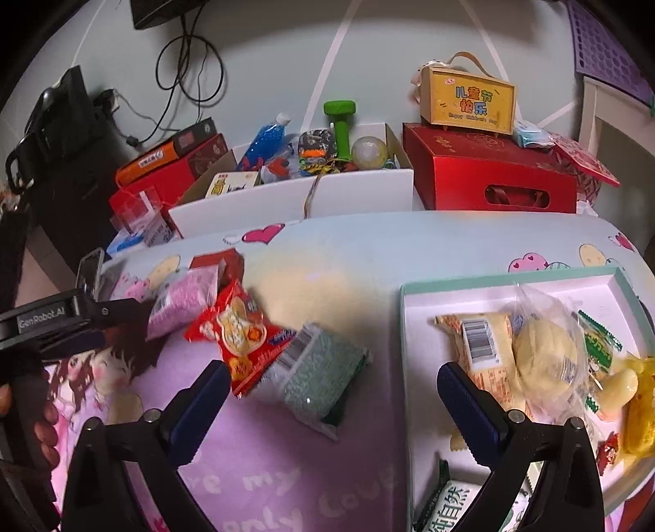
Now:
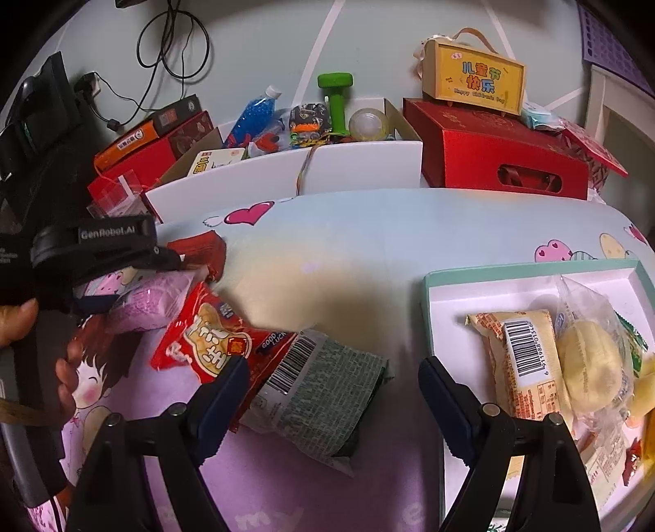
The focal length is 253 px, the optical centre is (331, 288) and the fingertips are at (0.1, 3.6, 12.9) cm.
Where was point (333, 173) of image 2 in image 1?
[336, 199]
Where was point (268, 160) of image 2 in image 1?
[278, 187]
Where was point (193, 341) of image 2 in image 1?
[222, 324]
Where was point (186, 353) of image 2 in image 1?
[216, 332]
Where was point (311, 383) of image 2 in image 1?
[308, 363]
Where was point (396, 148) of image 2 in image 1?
[389, 177]
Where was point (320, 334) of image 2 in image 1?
[317, 327]
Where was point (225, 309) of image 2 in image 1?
[251, 304]
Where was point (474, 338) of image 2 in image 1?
[442, 335]
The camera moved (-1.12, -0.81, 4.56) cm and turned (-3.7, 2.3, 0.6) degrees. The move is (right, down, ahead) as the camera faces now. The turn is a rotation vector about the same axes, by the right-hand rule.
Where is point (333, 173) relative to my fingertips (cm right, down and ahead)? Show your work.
In image 1: (336, 199)
Lens distortion: small
Corrected for the turn = (336, 199) rotated by (3.7, -2.3, -0.6) degrees = (325, 180)
Parallax in x = 325 − 333 = -8 px, too small to triangulate
Depth by eye ≈ 28.1 cm
Right of the camera ≈ 0.3 cm
Down from the camera ≈ -13.9 cm
From the fingertips = (right, down, depth) − fingertips = (0.3, -13.9, 28.1) − (0.1, 3.6, 12.9) = (0.2, -17.5, 15.2) cm
Between the fingers? no
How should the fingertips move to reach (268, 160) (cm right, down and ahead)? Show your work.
In image 1: (278, 187)
Lens distortion: too large to triangulate
Depth by eye ≈ 26.9 cm
Right of the camera ≈ -7.6 cm
Down from the camera ≈ -15.4 cm
From the fingertips = (right, down, depth) − fingertips = (-7.6, -15.4, 26.9) − (0.1, 3.6, 12.9) = (-7.7, -19.0, 14.0) cm
Between the fingers? no
